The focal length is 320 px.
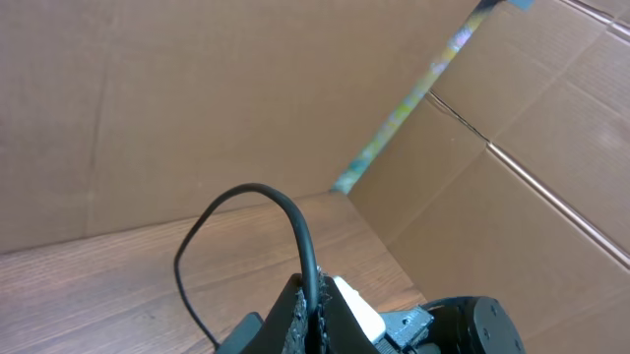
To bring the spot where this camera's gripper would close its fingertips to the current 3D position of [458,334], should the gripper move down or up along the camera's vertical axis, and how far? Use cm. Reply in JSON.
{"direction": "down", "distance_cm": 6.8}

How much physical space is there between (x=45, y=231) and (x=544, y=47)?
102.3cm

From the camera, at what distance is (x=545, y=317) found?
0.73m

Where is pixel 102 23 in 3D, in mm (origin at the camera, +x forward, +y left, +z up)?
(355, 239, 174)

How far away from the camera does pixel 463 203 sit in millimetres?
837

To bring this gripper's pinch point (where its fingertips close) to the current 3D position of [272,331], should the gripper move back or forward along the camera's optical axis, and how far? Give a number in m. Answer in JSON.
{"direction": "back", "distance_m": 0.034}

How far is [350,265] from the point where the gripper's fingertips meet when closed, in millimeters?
807

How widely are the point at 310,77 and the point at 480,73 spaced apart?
1.483ft

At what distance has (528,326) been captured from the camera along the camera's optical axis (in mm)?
759

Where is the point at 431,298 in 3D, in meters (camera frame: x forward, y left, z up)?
(0.927, -0.336, -0.352)

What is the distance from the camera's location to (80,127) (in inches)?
16.90

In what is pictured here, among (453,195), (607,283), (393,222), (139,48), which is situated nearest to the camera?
(139,48)

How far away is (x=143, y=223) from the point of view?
64.9 centimetres

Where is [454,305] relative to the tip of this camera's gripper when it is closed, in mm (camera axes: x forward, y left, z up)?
(127, -98, -56)

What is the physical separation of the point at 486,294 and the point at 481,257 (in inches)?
3.85

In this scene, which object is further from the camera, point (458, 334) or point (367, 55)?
point (367, 55)

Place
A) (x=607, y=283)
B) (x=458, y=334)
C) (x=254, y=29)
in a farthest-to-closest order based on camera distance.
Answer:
(x=607, y=283)
(x=254, y=29)
(x=458, y=334)

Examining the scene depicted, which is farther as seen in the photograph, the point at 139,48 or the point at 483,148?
the point at 483,148

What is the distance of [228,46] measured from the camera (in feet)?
1.51

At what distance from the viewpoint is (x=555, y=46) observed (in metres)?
0.67

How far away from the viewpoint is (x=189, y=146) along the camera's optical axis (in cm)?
56.6

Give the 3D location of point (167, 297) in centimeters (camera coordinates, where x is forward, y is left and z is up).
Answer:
(58.2, 27.1, -22.0)

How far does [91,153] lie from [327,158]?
1.818ft

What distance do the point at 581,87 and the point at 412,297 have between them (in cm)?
64.3

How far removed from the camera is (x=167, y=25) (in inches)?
15.55

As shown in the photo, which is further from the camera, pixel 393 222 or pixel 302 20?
pixel 393 222

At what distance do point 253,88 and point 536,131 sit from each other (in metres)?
0.62
